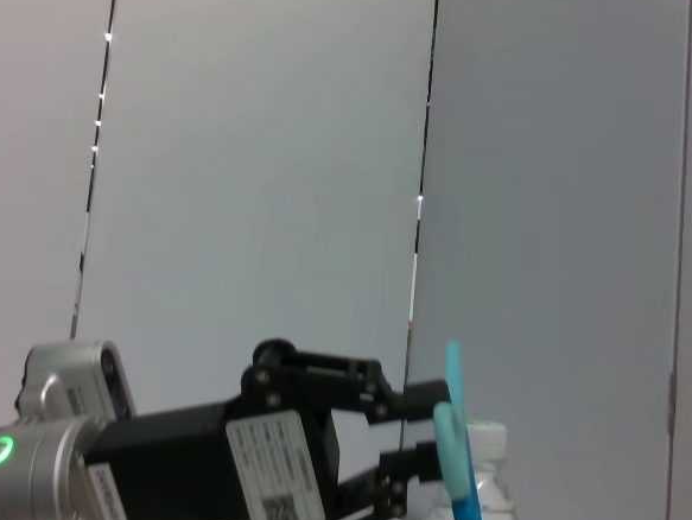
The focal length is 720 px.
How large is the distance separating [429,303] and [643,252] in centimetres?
32.9

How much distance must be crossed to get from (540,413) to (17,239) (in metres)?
0.550

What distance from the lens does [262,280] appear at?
84.5 centimetres

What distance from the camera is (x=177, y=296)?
80.4 cm

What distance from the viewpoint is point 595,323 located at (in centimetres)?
64.8

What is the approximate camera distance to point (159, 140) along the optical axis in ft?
2.622

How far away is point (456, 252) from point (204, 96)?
0.343 metres

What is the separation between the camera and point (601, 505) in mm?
622

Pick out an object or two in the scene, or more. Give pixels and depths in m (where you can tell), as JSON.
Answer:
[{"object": "scissors", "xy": [459, 471]}, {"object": "bottle cap", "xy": [489, 443], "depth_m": 0.393}]

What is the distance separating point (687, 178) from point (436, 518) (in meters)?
0.356

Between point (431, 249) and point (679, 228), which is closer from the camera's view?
point (679, 228)

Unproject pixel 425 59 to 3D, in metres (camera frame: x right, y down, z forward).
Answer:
(0.105, -0.263, 0.945)

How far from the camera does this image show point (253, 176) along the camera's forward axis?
2.765 ft

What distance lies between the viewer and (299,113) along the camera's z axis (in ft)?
2.850

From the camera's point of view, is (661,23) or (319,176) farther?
(319,176)

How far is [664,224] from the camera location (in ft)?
1.949

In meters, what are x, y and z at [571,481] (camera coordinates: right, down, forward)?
(0.204, 0.201, 0.656)
